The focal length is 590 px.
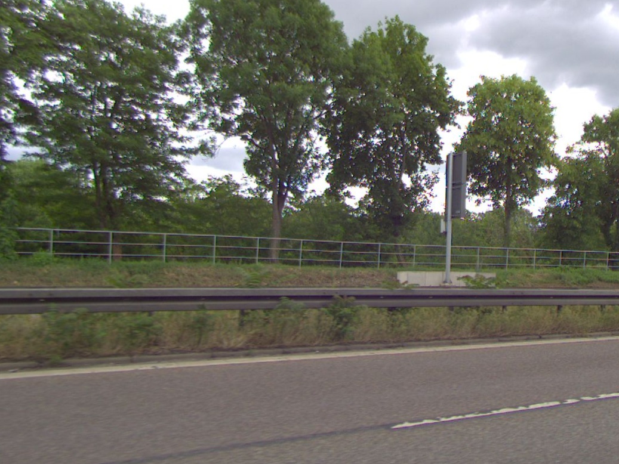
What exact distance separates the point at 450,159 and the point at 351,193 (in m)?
8.95

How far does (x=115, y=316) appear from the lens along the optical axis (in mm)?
9057

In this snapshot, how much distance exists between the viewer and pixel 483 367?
7.36m

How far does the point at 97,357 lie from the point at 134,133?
2052cm

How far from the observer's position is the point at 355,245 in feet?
124

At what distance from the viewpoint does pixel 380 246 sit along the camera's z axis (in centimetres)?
3472

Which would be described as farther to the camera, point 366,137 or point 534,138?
point 366,137

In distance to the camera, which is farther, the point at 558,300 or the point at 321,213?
the point at 321,213

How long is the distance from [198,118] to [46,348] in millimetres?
26283

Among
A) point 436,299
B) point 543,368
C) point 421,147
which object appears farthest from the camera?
point 421,147

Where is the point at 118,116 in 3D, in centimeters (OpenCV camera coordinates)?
(-841, -499, 2810)

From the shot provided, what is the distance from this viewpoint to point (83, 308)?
26.6 ft

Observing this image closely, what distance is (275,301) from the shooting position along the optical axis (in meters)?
9.16

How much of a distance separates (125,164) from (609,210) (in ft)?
111

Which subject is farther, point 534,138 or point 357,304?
point 534,138

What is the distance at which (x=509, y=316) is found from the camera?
10515mm

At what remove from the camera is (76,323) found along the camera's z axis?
8.00 metres

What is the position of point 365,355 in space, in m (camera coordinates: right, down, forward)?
(0.81, 1.70, 8.35)

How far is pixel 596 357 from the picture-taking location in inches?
321

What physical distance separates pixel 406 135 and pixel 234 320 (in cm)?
3350

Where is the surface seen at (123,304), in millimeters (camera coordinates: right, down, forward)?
(-2472, 950, 8362)

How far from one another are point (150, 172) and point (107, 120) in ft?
8.89

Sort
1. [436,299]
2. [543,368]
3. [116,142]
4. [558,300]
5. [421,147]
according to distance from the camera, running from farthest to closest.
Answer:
[421,147], [116,142], [558,300], [436,299], [543,368]
